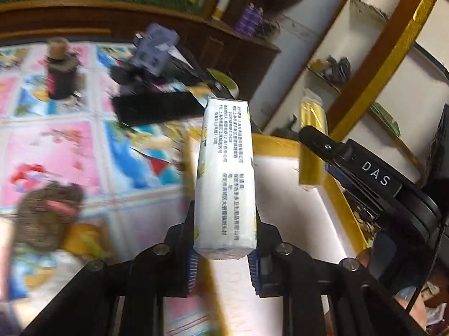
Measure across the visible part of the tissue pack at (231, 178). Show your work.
Real span ≈ 2.4 cm
Opposite edges: (195, 178), (254, 178)
Span in the image = 254 − 195 = 59 px
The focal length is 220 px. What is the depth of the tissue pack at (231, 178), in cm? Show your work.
Depth = focal length × real span / span in the image = 220 × 2.4 / 59 = 8.9 cm
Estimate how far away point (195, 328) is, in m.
0.150
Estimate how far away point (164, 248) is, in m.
0.078
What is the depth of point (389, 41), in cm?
79.5
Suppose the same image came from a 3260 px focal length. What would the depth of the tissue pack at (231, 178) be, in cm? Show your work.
Depth = focal length × real span / span in the image = 3260 × 2.4 / 59 = 132.6 cm
